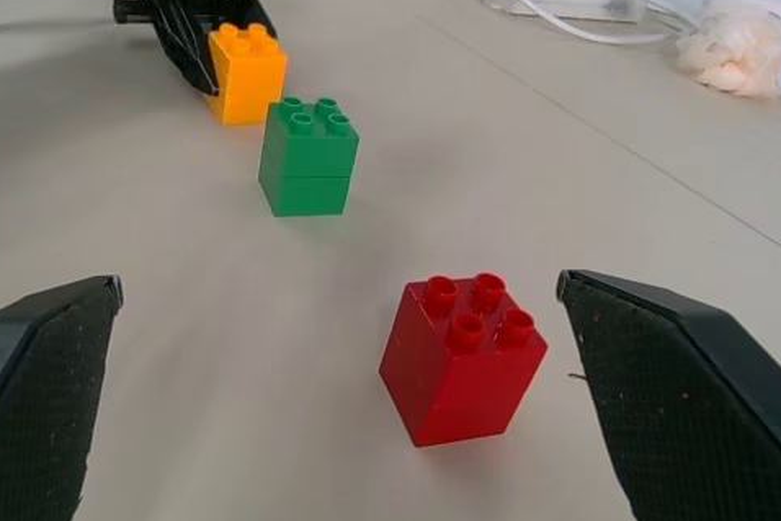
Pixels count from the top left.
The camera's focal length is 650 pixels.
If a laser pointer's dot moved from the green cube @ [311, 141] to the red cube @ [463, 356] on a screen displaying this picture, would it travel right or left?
right
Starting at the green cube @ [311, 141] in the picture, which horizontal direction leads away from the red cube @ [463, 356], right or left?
left
